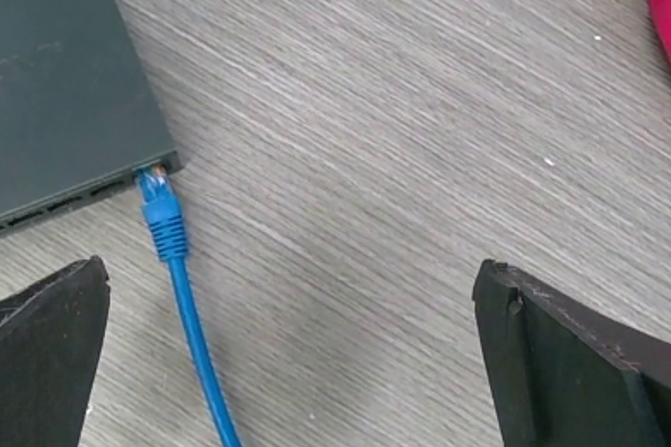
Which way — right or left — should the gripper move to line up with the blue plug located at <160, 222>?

Left

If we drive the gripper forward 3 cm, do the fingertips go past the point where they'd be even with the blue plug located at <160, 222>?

Nope

